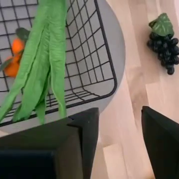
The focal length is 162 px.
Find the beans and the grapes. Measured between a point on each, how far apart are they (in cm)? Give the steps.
Beans: pixel (42, 59), depth ≈ 24.4 cm
Grapes: pixel (165, 42), depth ≈ 38.6 cm
Difference across the image ≈ 25.3 cm
Depth difference = 38.6 - 24.4 = 14.2 cm
Straight-line distance = sqrt(difference across the image^2 + depth difference^2) = sqrt(25.3^2 + 14.2^2) = 29.0 cm
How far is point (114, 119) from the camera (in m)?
0.39
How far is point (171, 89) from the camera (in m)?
0.44
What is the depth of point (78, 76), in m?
0.37
